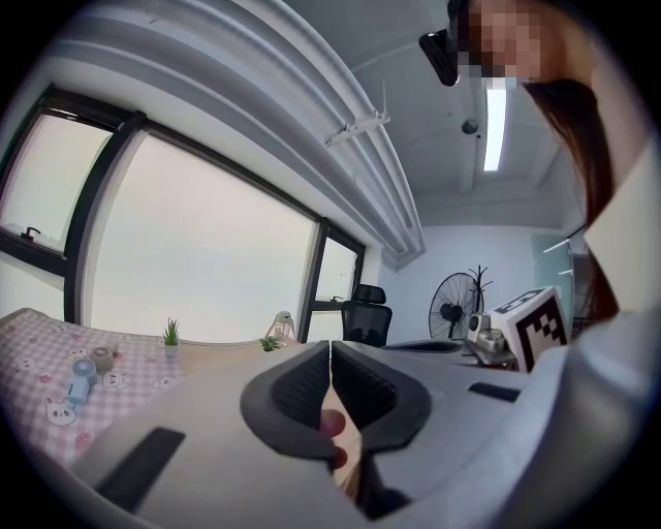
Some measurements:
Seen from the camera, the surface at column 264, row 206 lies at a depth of 113.9 centimeters.
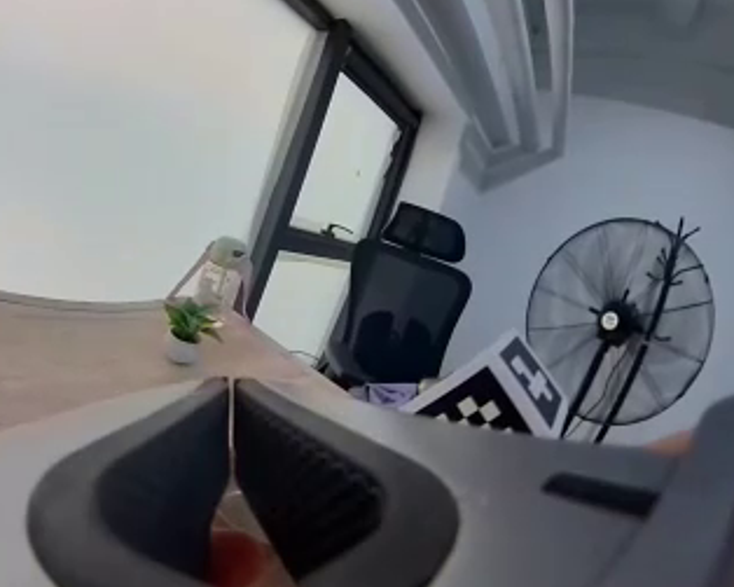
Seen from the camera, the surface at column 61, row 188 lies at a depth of 61.6 centimeters.
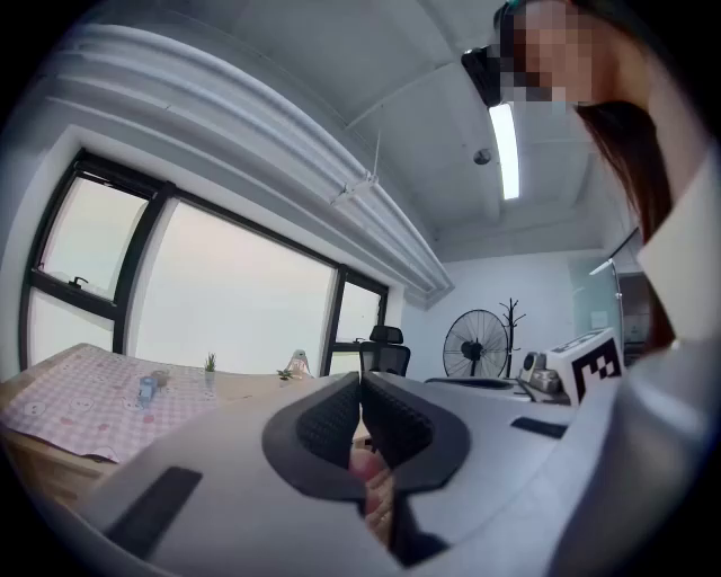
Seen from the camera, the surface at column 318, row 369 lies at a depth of 162.2 centimeters.
